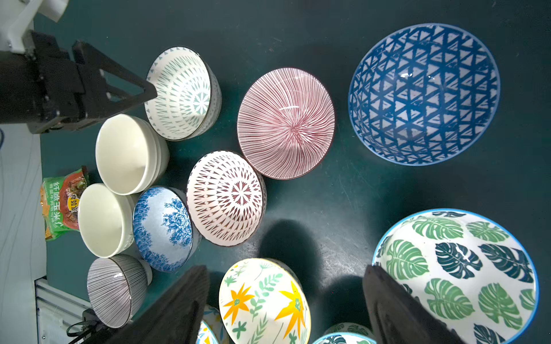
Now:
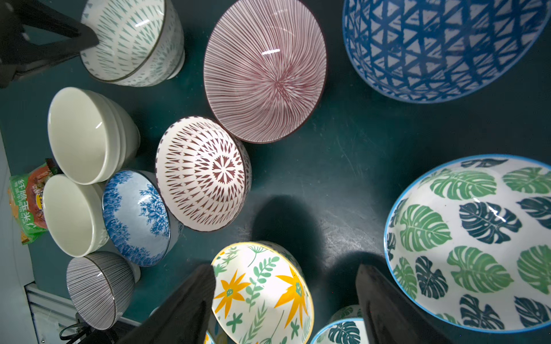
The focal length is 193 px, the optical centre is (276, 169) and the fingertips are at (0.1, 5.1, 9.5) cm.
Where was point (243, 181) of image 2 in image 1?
[258, 206]
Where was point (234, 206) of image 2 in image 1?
[248, 226]
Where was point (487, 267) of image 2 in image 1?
[456, 298]
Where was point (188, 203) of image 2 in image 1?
[209, 220]
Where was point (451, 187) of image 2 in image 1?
[429, 228]
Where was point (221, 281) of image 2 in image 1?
[231, 290]
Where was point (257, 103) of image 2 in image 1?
[276, 142]
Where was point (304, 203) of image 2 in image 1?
[307, 229]
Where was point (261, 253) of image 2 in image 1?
[267, 269]
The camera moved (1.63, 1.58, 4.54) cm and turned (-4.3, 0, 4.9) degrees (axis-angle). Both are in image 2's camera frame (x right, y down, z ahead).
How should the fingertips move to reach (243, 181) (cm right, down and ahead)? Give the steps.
Match in image 1: (258, 206)
Lens distortion: small
Without the rotation = (258, 206) rotated by (4.3, 0, -4.9) degrees = (261, 193)
Parallax in x = 261 - 243 = 18 px
Pixels from centre = 261 - 276 = -15 px
Depth = (focal length * move right - pixels from centre * move ahead) / parallax = (193 * 1.63 - (-15) * 4.54) / 18 = (314.59 - (-68.1)) / 18 = 382.69 / 18 = 21.3 cm
Right of the camera = (x - centre x) * depth / focal length = (243 - 276) * 21.3 / 193 = -3.6 cm
Down from the camera = (y - centre y) * depth / focal length = (181 - 169) * 21.3 / 193 = 1.3 cm
From the fingertips = (right, down, depth) - fingertips = (-3.6, 1.3, 21.3) - (0.1, 5.1, 9.5) = (-3.7, -3.8, 11.8) cm
Between the fingers? no
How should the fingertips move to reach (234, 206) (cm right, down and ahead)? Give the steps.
Match in image 1: (248, 226)
Lens distortion: small
Without the rotation = (248, 226) rotated by (4.3, 0, -4.9) degrees = (253, 213)
Parallax in x = 253 - 234 = 19 px
Pixels from centre = 253 - 276 = -23 px
Depth = (focal length * move right - pixels from centre * move ahead) / parallax = (193 * 1.63 - (-23) * 4.54) / 19 = (314.59 - (-104.42)) / 19 = 419.01 / 19 = 22.1 cm
Right of the camera ~ -4.9 cm
Down from the camera ~ 4.0 cm
From the fingertips = (right, down, depth) - fingertips = (-4.9, 4.0, 22.1) - (0.1, 5.1, 9.5) = (-5.0, -1.1, 12.6) cm
Between the fingers? no
